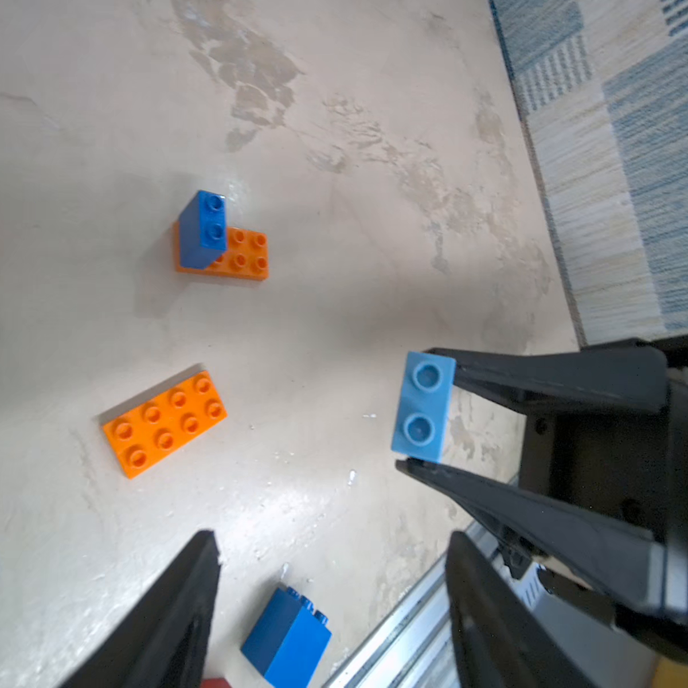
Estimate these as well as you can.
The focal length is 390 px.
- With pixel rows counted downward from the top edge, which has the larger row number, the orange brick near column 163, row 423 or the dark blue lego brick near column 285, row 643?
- The dark blue lego brick
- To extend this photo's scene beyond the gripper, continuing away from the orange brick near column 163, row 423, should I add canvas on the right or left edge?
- Right
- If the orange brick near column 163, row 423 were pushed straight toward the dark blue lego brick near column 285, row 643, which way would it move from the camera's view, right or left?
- Right
